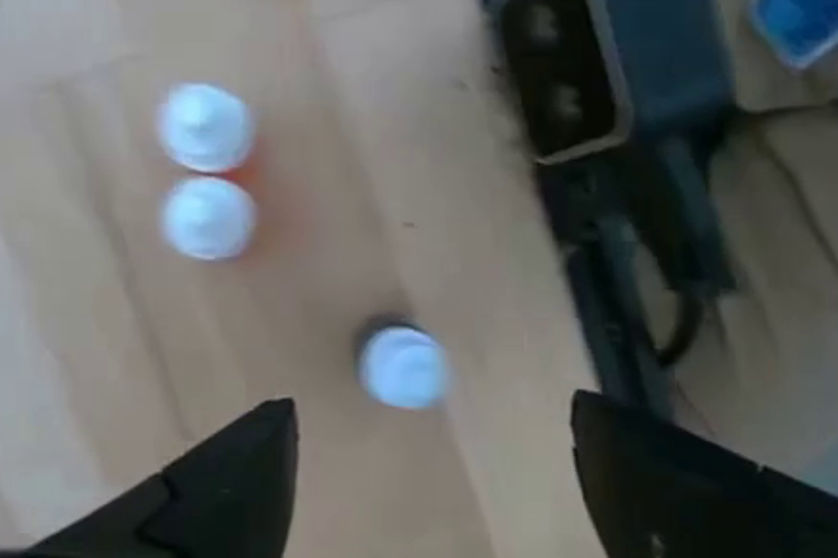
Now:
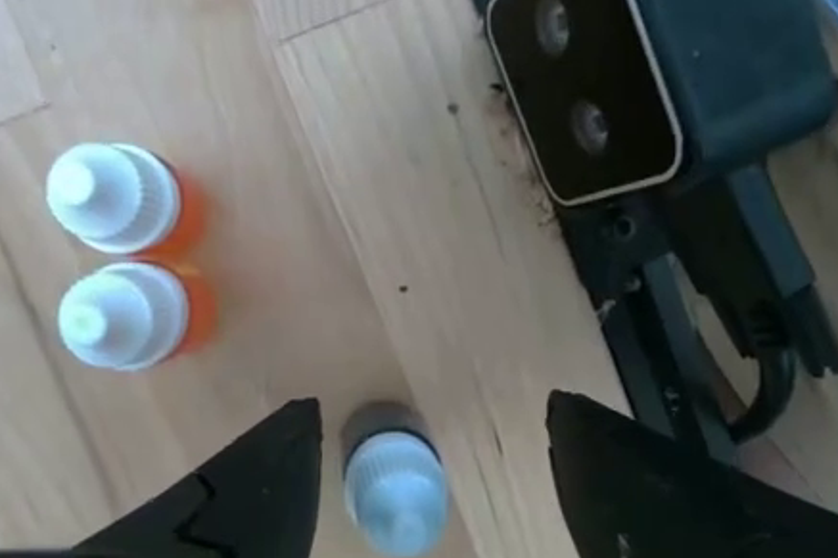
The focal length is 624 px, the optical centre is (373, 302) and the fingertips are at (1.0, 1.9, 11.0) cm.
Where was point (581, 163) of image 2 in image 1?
[555, 129]
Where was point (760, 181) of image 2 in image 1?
[686, 154]
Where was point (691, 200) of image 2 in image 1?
[638, 168]
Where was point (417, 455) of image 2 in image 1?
[418, 343]
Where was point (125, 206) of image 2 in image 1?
[224, 133]
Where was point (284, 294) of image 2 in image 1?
[316, 221]
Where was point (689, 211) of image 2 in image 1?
[637, 178]
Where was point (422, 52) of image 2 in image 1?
[437, 38]
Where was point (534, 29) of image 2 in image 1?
[525, 26]
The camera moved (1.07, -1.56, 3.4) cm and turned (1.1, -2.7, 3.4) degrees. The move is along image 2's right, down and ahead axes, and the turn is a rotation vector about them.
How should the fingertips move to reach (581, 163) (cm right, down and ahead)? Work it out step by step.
Same point in image 1: (555, 129)
Lens distortion: small
Corrected for the turn = (555, 129) rotated by (-1.1, 2.7, -3.4) degrees = (576, 128)
Disparity in y = 128 − 163 = -35 px
Pixels from centre = 128 − 302 = -174 px
Depth = (focal length × move down − pixels from centre × move ahead) ÷ disparity = (624 × (-1.56) − (-174) × 3.4) ÷ (-35) = (-973.44 − (-591.6)) ÷ (-35) = -381.84 ÷ (-35) = 10.9 cm
Right of the camera = (x − centre x) × depth ÷ focal length = (581 − 373) × 10.9 ÷ 624 = 3.6 cm
Down from the camera = (y − centre y) × depth ÷ focal length = (163 − 302) × 10.9 ÷ 624 = -2.4 cm
Offset = (right, down, depth) − fingertips = (3.6, -2.4, 10.9) − (1.0, 1.9, 11.0) = (2.6, -4.3, -0.1) cm
Between the fingers? no
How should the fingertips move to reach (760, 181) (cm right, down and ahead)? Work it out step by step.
Same point in image 1: (686, 154)
Lens distortion: small
Corrected for the turn = (686, 154) rotated by (-1.1, 2.7, -3.4) degrees = (713, 144)
Disparity in x = 713 − 760 = -47 px
Pixels from centre = 713 − 373 = 340 px
Depth = (focal length × move right − pixels from centre × move ahead) ÷ disparity = (624 × 1.07 − 340 × 3.4) ÷ (-47) = (667.68 − 1156) ÷ (-47) = -488.32 ÷ (-47) = 10.4 cm
Right of the camera = (x − centre x) × depth ÷ focal length = (760 − 373) × 10.4 ÷ 624 = 6.5 cm
Down from the camera = (y − centre y) × depth ÷ focal length = (181 − 302) × 10.4 ÷ 624 = -2.0 cm
Offset = (right, down, depth) − fingertips = (6.5, -2.0, 10.4) − (1.0, 1.9, 11.0) = (5.5, -3.9, -0.6) cm
Between the fingers? no
